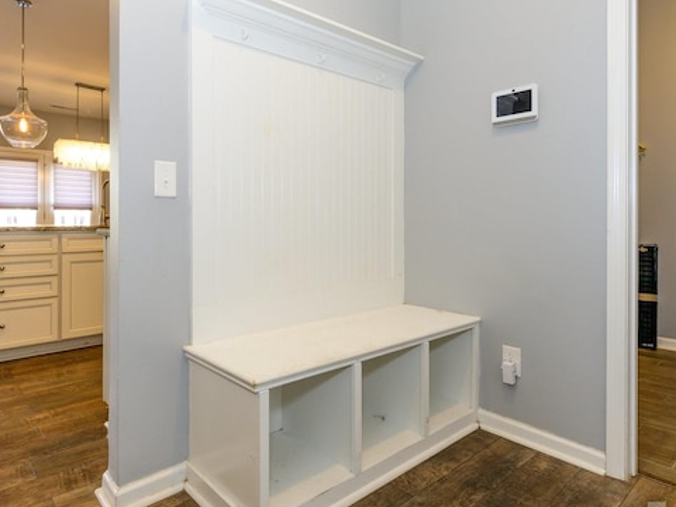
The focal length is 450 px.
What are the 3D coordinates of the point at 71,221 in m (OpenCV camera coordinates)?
(-4.32, -0.52, 7.31)

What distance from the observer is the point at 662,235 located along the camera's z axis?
3.30 meters

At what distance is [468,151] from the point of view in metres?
2.10

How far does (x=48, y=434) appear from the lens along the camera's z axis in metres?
2.05

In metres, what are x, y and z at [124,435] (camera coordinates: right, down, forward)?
(-0.72, 0.61, 1.52)

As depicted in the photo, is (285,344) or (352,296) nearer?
(285,344)

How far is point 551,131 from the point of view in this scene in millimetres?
1825

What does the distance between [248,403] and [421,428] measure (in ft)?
2.67

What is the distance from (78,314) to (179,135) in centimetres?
245

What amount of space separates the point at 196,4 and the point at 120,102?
460 millimetres

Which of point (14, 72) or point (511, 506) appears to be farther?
point (14, 72)

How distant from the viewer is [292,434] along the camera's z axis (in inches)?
73.5

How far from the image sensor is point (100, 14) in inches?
146

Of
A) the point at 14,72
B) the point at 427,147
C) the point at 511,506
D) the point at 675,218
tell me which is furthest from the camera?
the point at 14,72

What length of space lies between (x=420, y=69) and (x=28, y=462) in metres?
2.46

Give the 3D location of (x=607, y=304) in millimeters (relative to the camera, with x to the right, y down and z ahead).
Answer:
(1011, 192, 1678)

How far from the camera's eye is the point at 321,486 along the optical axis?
1.49m

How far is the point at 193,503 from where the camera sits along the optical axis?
1556mm

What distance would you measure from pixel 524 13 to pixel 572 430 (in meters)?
1.74

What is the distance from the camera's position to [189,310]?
1.63 meters

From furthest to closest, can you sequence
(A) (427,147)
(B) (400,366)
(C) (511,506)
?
(A) (427,147), (B) (400,366), (C) (511,506)

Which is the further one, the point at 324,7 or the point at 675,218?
the point at 675,218

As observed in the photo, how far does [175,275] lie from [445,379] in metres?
1.35
